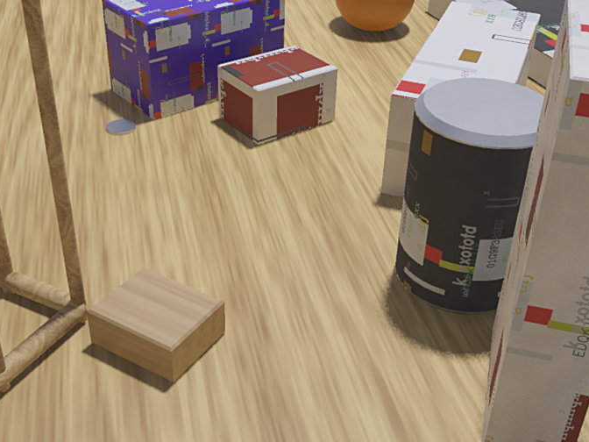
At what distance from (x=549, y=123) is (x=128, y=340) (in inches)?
8.67

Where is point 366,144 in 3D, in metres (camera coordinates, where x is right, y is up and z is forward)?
(0.054, 0.057, 0.596)

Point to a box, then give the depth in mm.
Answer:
(277, 93), 577 mm

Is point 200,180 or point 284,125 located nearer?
point 200,180

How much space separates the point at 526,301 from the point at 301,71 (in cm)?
33.4

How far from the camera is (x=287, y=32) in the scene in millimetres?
777

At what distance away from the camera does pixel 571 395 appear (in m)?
0.32

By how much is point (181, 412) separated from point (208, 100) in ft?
1.07

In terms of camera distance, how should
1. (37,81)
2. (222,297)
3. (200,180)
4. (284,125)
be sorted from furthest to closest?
(284,125), (200,180), (222,297), (37,81)

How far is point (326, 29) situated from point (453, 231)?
42.9 cm

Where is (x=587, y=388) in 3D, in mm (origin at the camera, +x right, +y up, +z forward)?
(116, -66, 316)

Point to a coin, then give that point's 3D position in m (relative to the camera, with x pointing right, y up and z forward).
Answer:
(120, 127), at (-0.130, 0.070, 0.602)

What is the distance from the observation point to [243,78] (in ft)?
1.90

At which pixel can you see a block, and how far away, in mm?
(157, 323), 392 mm

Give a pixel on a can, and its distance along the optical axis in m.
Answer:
[464,190], 0.393 m

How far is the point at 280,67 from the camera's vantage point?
23.54 inches

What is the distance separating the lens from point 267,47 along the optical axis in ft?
2.16

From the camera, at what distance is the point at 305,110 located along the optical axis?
0.60m

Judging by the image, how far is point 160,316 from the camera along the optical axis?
15.62 inches

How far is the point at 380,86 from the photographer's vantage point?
0.68m

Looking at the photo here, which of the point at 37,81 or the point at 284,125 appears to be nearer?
the point at 37,81
